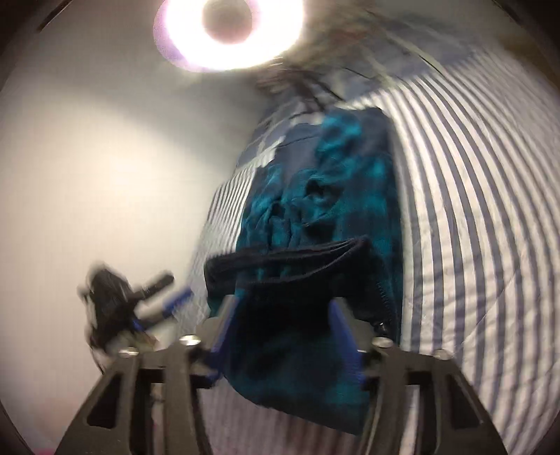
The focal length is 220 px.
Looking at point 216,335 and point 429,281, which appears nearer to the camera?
point 216,335

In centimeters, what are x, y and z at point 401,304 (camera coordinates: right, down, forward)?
(12.1, 6.0, 18.3)

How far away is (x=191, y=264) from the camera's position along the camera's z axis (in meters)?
0.61

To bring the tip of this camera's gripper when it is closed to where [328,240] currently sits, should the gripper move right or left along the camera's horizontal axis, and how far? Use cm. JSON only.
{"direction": "right", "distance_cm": 5.7}

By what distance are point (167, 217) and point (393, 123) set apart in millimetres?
638

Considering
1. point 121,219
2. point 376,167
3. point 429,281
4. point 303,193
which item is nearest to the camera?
point 429,281

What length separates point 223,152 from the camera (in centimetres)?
75.8

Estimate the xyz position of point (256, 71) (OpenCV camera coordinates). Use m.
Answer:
(-0.120, -0.858, 0.821)

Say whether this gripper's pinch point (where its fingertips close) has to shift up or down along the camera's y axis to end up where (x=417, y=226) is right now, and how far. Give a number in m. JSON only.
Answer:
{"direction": "up", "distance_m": 0.055}

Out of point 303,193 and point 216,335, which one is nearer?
point 216,335

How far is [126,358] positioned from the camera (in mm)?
62

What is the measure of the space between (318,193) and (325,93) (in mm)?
479

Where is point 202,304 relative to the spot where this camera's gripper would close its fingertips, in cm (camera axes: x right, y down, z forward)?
(-17.3, 9.9, 31.4)

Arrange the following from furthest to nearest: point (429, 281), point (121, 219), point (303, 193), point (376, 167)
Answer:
point (121, 219) → point (303, 193) → point (376, 167) → point (429, 281)

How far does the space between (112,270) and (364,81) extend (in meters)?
0.87

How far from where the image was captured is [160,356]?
68 mm

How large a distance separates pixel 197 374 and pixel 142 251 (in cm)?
60.2

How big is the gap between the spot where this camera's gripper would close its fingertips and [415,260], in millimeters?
157

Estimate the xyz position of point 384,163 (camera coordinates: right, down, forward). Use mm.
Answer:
(137, -104, 244)

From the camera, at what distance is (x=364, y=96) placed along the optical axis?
40.0 cm

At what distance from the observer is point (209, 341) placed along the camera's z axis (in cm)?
7.9

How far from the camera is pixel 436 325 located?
15.0 centimetres

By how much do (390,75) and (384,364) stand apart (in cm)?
60.9

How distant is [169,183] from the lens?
23.90 inches

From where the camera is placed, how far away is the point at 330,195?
10.71 inches

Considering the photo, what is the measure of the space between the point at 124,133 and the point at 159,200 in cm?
26.3

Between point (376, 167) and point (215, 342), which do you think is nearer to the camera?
point (215, 342)
